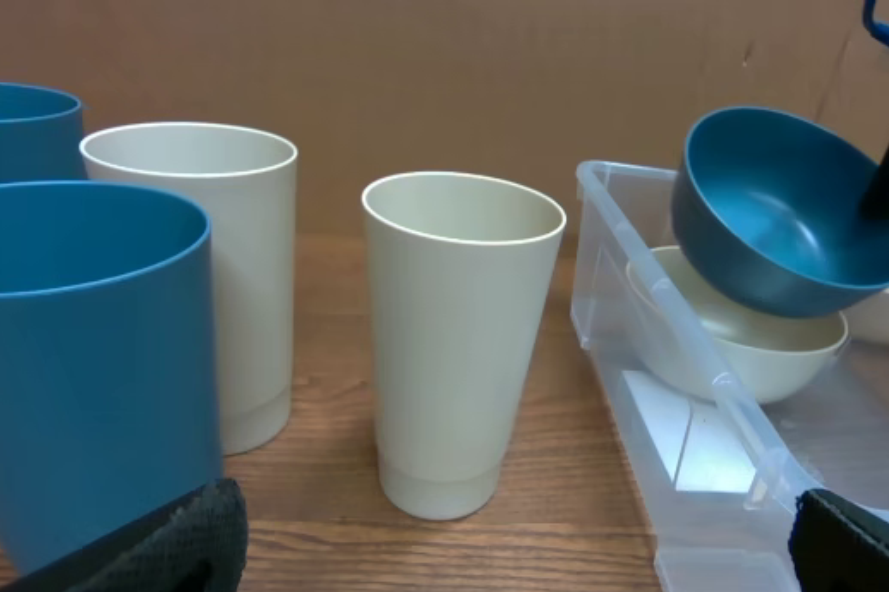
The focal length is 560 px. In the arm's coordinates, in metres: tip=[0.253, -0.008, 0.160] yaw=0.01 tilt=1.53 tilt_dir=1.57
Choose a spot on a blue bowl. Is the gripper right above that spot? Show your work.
Blue bowl: pixel (780, 241)
Where the gripper would land: below the image
Gap right in the image ≈ 0.208 m
Gap up in the image ≈ 0.334 m
Image right, in the arm's axes = (cos(yaw), sin(yaw)) = (cos(0.01), sin(0.01)) = (1.000, 0.010)
Image up, in the arm's axes = (-sin(yaw), cos(yaw)) = (-0.010, 1.000)
Move = gap right × image right + gap up × image up = 0.208 × (1.000, 0.010) + 0.334 × (-0.010, 1.000) = (0.205, 0.336) m
Goal = tip + move = (0.253, -0.008) + (0.205, 0.336) = (0.458, 0.328) m
Length of the move = √(0.205² + 0.336²) = 0.394 m
Lined up (within 0.02 m)? 0.394 ≥ 0.02, so no
